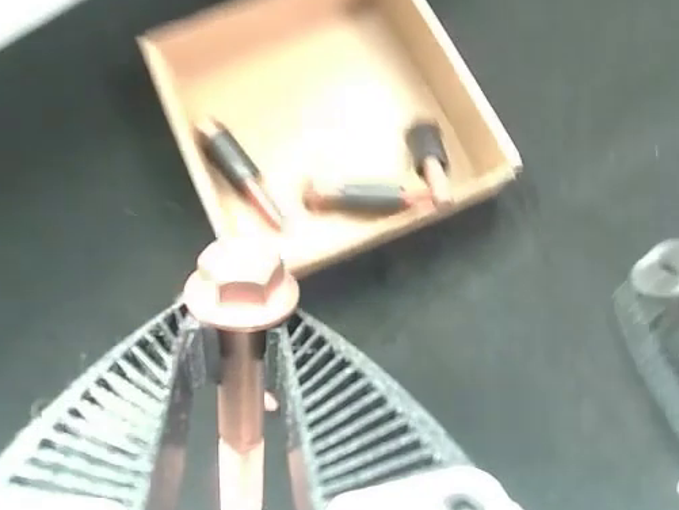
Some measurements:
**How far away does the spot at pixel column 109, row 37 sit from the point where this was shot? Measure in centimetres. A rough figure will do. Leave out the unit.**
39

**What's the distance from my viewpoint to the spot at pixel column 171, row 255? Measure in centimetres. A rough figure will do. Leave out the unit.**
34

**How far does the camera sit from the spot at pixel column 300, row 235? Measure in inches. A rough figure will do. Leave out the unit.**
13

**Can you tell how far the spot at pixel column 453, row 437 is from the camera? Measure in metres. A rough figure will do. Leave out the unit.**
0.31

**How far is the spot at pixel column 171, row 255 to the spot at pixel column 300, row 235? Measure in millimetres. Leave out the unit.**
75

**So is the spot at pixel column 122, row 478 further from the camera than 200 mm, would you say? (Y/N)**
N

